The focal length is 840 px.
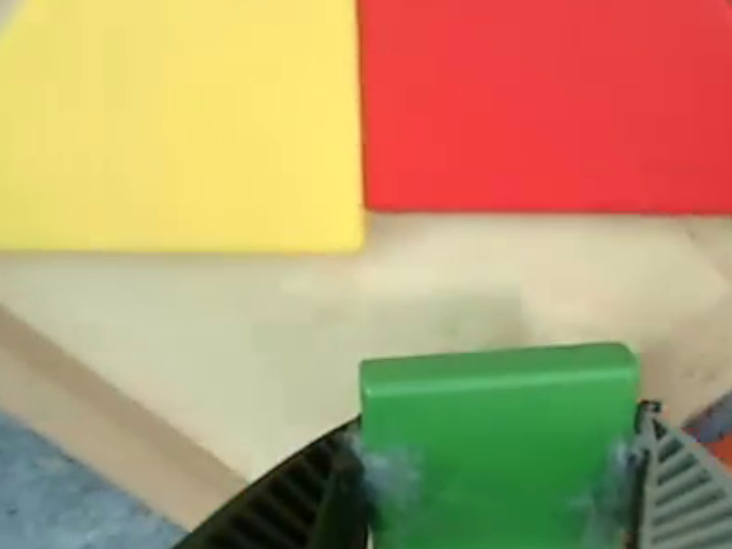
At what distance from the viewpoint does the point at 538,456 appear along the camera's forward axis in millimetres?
109

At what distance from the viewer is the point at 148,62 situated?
0.340 feet

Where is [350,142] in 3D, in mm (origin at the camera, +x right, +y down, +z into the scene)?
(-2, -16, 106)

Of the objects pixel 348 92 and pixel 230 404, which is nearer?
pixel 348 92

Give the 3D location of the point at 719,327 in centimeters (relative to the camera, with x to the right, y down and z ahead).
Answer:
(5.1, 0.8, 11.7)

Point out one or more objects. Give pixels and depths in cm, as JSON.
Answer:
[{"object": "red triangle", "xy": [581, 43], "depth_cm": 9.9}]

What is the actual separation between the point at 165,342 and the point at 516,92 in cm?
6.4

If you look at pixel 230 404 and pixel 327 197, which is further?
pixel 230 404

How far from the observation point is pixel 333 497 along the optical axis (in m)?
0.108

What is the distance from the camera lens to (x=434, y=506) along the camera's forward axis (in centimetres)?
11.4

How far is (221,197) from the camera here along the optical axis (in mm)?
110

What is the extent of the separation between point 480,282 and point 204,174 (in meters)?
0.041

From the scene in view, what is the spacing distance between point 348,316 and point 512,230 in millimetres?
28

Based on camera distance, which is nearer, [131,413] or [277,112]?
[277,112]

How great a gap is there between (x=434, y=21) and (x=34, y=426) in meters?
0.084

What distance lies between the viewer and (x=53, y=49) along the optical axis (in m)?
0.104

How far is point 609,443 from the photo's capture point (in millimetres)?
108

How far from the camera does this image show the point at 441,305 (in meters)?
0.124
